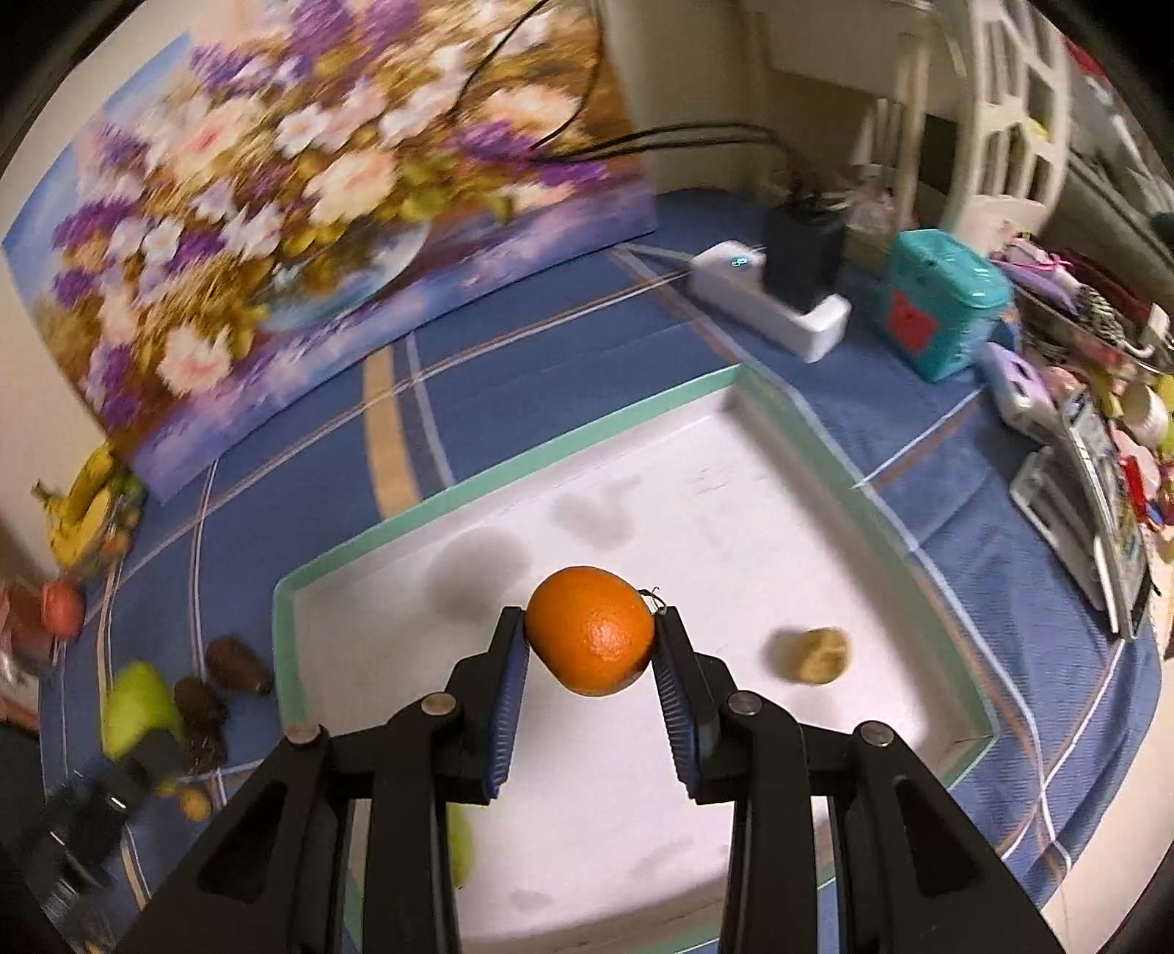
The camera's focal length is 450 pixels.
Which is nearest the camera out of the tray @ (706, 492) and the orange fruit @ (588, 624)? The closer one is the orange fruit.
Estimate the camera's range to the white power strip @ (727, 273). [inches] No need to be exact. Close to 11 in.
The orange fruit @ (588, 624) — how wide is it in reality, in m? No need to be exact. I'd estimate 0.03 m.
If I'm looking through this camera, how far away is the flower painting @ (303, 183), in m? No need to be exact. The depth is 0.23 m.
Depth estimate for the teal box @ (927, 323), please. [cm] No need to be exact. That's 21 cm.
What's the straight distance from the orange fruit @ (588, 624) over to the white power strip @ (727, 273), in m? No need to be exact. That's roughly 0.28 m.
